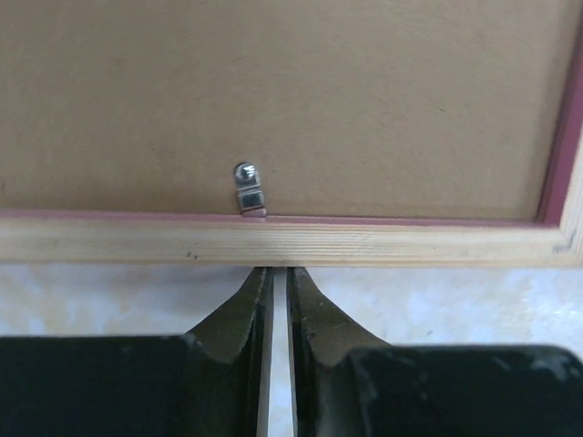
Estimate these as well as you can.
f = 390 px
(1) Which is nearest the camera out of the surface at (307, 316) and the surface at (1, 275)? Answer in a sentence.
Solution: Of the surface at (307, 316) and the surface at (1, 275), nearest the camera position is the surface at (307, 316).
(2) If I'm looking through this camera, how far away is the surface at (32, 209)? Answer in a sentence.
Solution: The camera is separated from the surface at (32, 209) by 5.4 inches.
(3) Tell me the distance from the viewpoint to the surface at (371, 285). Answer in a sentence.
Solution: Measured from the camera, the surface at (371, 285) is 6.3 inches away.
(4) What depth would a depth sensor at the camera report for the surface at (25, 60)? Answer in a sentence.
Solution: The image puts the surface at (25, 60) at a depth of 4.8 inches.
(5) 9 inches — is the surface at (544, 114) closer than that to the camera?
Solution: yes
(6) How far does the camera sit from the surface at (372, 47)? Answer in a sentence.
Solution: The camera sees the surface at (372, 47) at a depth of 5.3 inches.
